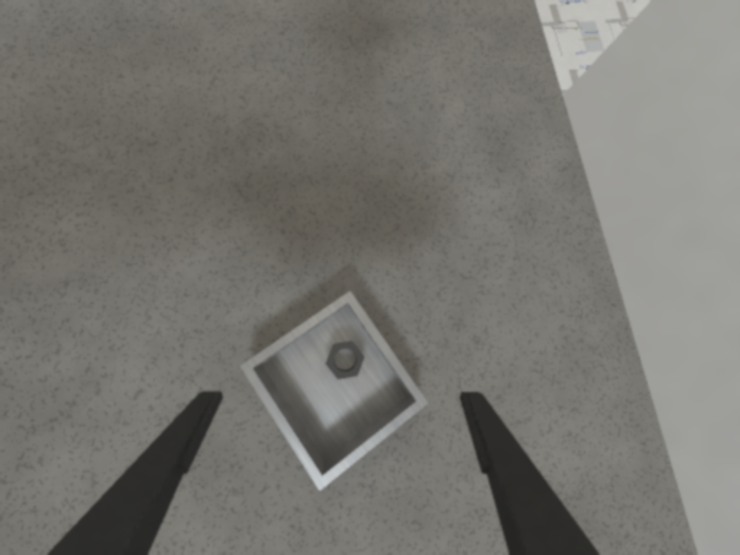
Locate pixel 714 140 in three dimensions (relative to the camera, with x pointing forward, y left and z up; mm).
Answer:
(398, -437, 173)

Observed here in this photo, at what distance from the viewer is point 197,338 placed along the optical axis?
0.24m

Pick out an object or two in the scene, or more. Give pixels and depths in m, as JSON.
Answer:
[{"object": "tray", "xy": [327, 403], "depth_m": 0.238}, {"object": "nut", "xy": [344, 373], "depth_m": 0.230}]

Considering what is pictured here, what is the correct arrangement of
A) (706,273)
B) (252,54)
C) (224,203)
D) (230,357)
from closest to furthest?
(230,357), (224,203), (252,54), (706,273)

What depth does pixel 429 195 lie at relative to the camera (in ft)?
0.92

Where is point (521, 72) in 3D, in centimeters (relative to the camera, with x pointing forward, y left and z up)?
(31.4, -15.1, 20.5)

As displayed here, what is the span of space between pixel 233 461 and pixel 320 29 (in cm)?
38.2

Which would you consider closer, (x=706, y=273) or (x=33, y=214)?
(x=33, y=214)

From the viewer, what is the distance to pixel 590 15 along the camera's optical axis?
4.392 feet

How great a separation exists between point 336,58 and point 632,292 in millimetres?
586

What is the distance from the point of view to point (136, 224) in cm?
25.1

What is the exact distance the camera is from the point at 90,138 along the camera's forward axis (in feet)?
0.85

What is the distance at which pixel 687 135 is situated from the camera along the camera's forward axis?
42.6 centimetres

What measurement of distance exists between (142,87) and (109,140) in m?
0.06

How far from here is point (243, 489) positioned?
0.739 feet

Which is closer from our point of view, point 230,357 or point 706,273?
point 230,357

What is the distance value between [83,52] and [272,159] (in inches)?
7.46

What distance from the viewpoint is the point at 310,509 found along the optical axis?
22.7cm
